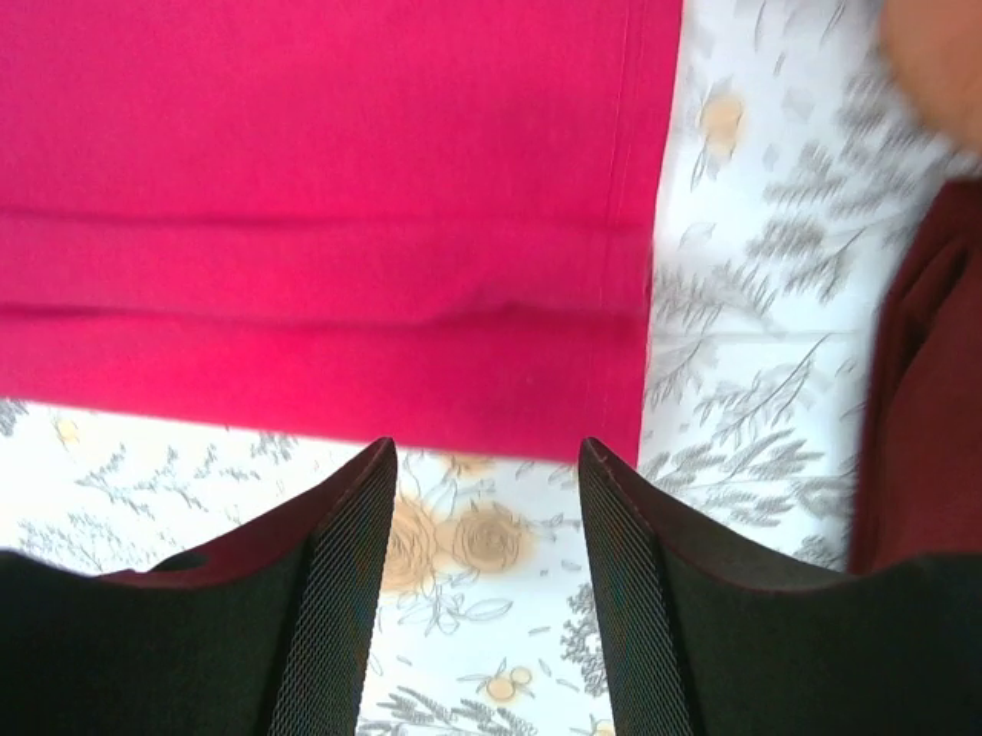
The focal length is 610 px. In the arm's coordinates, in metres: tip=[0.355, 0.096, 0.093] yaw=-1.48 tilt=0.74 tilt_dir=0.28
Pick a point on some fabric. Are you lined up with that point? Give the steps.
Fabric: at (295, 198)
Where the gripper would land if lowered straight down: (523, 395)
Error right in the image ≈ -0.088 m
Error up in the image ≈ 0.073 m
Image right, in the arm's axes = (cos(yaw), sin(yaw)) = (cos(-1.48), sin(-1.48)) = (0.091, -0.996)
Image up, in the arm's axes = (-sin(yaw), cos(yaw)) = (0.996, 0.091)
Move = error right × image right + error up × image up = -0.088 × (0.091, -0.996) + 0.073 × (0.996, 0.091) = (0.065, 0.094) m
New position = tip + move = (0.355, 0.096) + (0.065, 0.094) = (0.420, 0.190) m
Distance to move = √(0.065² + 0.094²) = 0.114 m
Lined up (within 0.02 m)? 0.114 ≥ 0.02, so no
